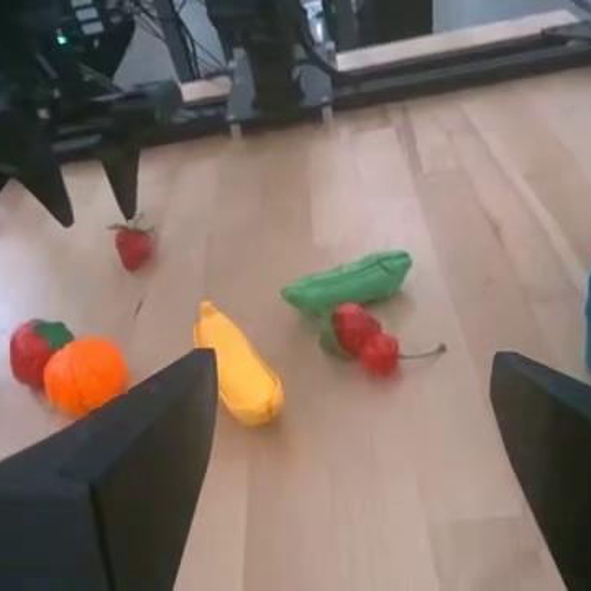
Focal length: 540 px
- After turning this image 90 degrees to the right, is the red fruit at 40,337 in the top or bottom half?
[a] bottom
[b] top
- b
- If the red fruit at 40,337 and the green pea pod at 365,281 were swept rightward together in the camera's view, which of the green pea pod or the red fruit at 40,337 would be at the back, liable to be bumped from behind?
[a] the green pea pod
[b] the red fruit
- b
